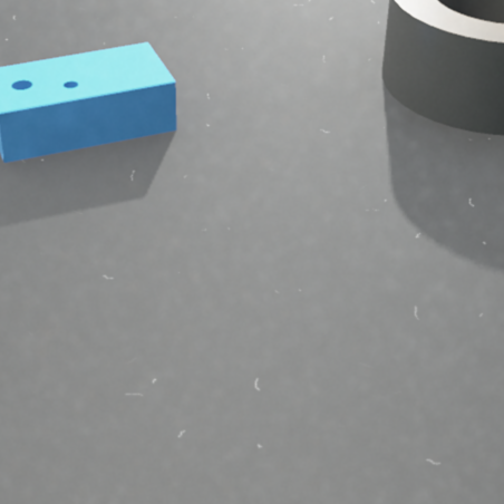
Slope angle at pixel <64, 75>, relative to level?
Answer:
roughly 0°
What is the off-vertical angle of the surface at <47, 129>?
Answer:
roughly 0°
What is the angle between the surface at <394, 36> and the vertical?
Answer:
roughly 0°
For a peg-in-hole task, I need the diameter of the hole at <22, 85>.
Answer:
roughly 1.0 cm
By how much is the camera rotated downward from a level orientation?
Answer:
roughly 37°
